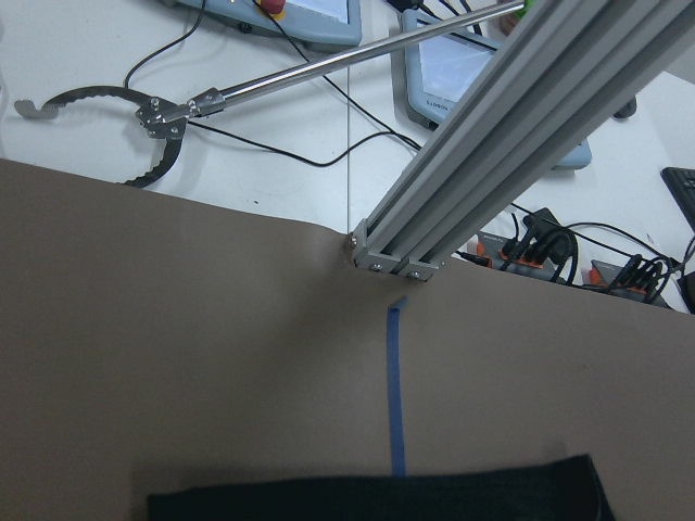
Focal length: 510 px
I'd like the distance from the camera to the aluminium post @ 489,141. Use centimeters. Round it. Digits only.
27
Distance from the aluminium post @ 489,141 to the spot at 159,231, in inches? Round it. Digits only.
9
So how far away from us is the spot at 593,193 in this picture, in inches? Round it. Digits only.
29
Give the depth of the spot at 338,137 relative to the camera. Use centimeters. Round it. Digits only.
60
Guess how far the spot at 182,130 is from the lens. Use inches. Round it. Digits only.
19
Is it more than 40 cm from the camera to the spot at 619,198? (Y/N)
Y
